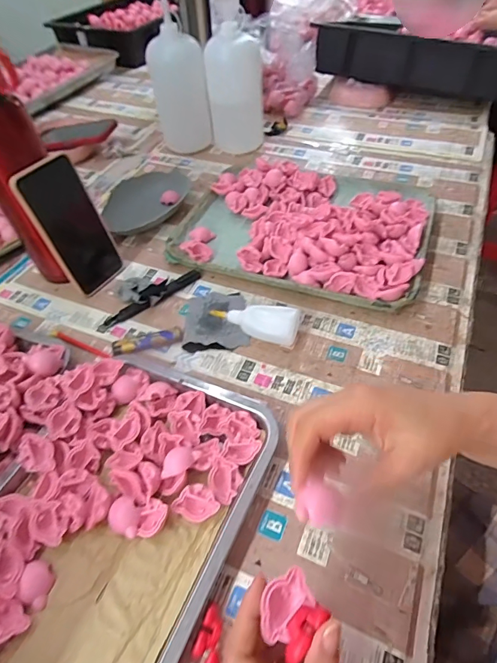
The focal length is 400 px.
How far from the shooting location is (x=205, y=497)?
1.088 ft

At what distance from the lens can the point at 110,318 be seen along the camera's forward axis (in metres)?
0.495

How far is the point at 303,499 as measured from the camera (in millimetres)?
226

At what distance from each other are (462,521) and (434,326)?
204 millimetres

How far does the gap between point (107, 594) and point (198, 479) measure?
0.107 metres

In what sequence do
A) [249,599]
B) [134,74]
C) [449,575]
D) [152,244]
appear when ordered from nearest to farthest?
[249,599] < [449,575] < [152,244] < [134,74]

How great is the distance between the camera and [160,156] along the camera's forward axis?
0.754 m

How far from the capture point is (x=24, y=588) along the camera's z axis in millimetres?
297

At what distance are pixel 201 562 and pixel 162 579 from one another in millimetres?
31

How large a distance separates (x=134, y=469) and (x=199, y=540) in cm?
8.2

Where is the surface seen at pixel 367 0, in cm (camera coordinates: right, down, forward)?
(40.0, -111.2, 133.6)

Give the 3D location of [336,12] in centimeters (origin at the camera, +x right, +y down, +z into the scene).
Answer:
(26.4, -95.2, 118.4)

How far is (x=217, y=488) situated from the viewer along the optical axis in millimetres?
338

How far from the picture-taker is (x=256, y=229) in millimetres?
565

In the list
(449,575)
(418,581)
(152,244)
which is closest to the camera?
(418,581)

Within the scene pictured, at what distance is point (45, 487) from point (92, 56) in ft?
3.561

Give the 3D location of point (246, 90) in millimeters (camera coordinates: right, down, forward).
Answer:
(-4, -413, 682)

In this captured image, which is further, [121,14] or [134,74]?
[121,14]

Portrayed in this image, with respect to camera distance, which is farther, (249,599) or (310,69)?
(310,69)

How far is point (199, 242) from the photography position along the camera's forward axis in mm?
546

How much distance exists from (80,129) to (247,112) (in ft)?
1.133

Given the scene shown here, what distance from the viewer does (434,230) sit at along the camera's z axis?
0.567 meters

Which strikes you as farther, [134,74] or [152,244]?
[134,74]
